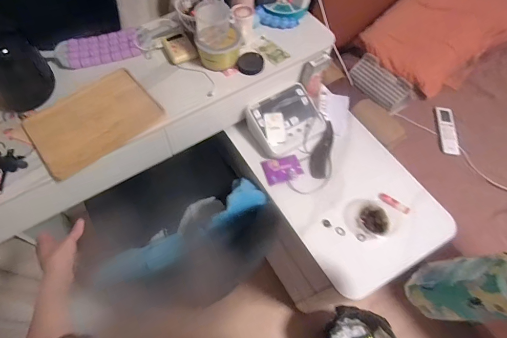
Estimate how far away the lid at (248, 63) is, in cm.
88.7
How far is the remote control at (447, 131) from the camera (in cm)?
104.5
